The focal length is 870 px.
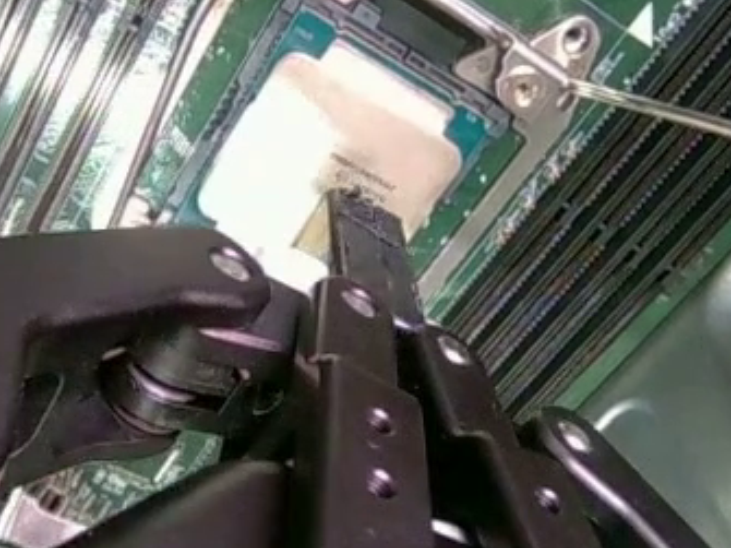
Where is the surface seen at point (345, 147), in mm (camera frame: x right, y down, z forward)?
(-4, -25, 172)

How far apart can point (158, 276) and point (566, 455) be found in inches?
2.33

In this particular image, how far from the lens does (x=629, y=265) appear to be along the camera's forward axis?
0.197 metres

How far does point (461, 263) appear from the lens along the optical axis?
0.196 m

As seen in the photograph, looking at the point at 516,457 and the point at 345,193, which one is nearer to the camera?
the point at 516,457

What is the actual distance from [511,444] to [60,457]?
0.183ft

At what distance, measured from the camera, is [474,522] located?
9.7 cm

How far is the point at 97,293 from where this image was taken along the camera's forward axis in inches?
3.67

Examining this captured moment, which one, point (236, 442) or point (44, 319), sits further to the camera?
point (236, 442)

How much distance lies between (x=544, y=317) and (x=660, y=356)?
0.030 m

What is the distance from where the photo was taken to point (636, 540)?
0.360ft

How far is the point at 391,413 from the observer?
0.096 m

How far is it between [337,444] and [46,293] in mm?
34

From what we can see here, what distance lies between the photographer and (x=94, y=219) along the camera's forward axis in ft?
0.590

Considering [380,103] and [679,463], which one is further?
[679,463]

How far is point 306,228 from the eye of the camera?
0.573 ft

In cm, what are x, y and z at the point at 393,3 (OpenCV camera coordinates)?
(0.5, -5.1, 16.5)

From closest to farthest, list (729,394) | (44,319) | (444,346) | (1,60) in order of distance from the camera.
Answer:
1. (44,319)
2. (444,346)
3. (1,60)
4. (729,394)

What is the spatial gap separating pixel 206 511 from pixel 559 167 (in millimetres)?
132

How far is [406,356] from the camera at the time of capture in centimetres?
12.7

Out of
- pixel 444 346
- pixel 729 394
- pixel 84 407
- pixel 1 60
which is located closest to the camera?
pixel 84 407

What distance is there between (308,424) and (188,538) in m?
0.022

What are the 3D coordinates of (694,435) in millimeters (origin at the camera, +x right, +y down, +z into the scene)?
(71, 35, 192)
